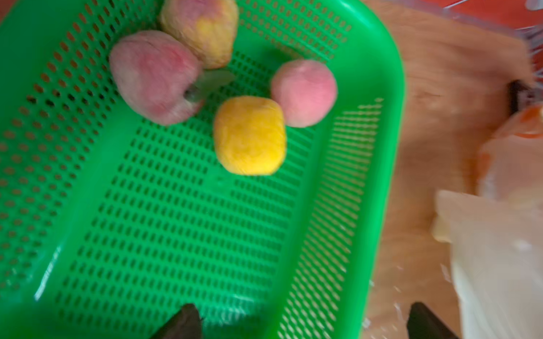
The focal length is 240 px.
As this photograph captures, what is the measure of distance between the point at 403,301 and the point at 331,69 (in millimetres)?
295

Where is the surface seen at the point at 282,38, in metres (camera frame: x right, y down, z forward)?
(0.014, -0.132, 0.267)

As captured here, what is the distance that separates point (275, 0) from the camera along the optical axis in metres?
0.235

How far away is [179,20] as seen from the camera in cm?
21.4

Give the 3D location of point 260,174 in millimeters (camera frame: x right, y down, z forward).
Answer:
(-8, 4, 216)

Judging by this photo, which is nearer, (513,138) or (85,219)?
(85,219)

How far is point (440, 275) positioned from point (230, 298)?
29.9cm

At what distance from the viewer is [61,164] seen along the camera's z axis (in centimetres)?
20.3

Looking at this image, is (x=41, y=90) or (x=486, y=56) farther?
(x=486, y=56)

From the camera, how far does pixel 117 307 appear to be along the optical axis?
0.722ft

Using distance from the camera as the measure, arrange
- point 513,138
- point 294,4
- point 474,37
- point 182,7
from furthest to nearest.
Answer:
point 474,37
point 513,138
point 294,4
point 182,7

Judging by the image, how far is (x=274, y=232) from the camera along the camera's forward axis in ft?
0.870

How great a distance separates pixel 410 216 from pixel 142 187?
33.0 cm

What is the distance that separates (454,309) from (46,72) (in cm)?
50.0

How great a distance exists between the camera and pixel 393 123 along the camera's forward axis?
0.726 ft

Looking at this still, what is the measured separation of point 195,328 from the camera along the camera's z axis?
0.095 m

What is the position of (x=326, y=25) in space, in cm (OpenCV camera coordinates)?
(5.7, -13.4, 24.3)

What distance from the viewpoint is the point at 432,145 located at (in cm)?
35.5

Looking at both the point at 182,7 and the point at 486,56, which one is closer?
the point at 182,7

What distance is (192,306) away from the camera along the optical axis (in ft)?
0.322

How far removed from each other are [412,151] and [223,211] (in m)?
0.281

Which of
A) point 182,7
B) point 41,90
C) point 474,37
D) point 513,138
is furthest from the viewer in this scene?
point 474,37

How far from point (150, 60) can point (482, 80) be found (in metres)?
0.538
